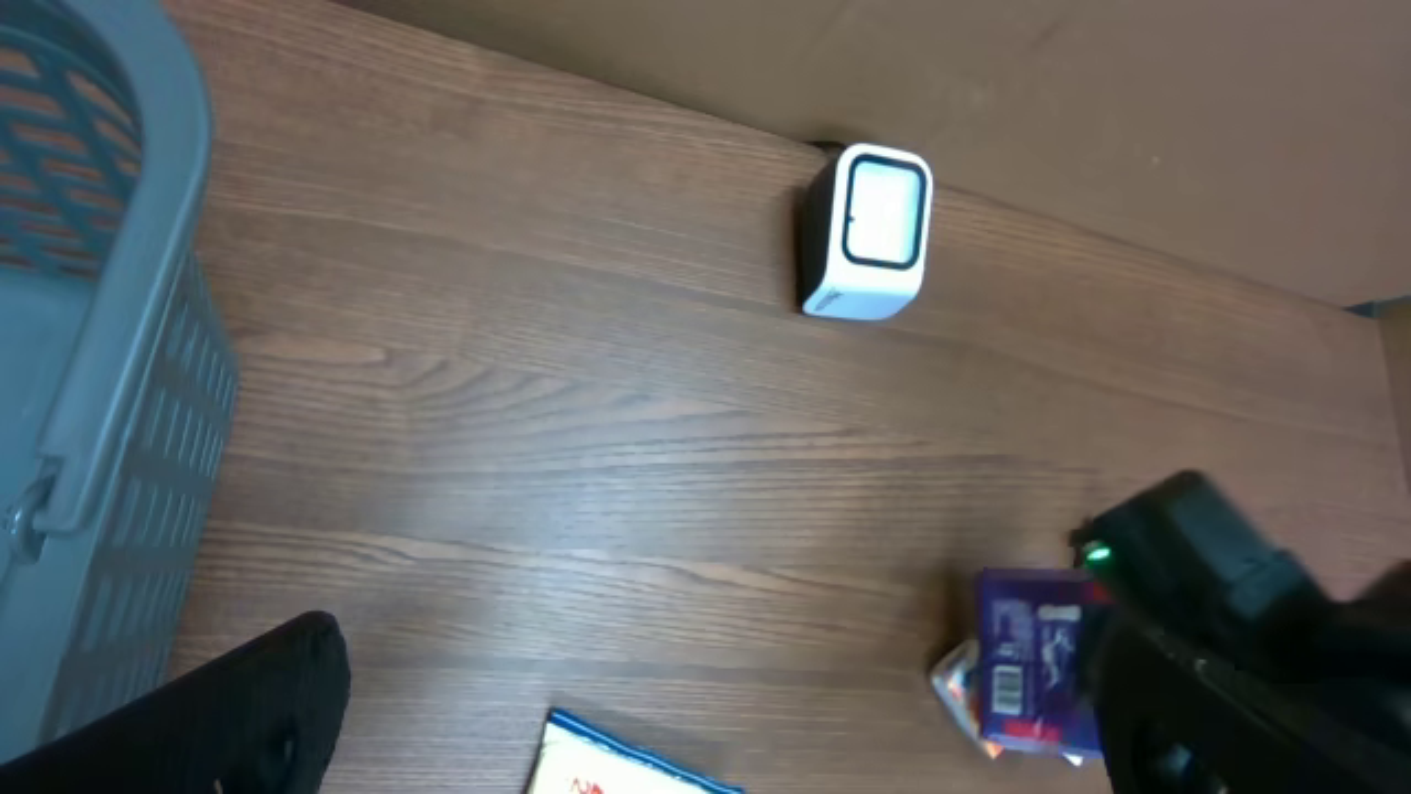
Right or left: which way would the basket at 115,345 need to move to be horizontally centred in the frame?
right
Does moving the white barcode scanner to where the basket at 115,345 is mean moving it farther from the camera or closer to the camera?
closer
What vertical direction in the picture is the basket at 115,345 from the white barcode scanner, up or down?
down
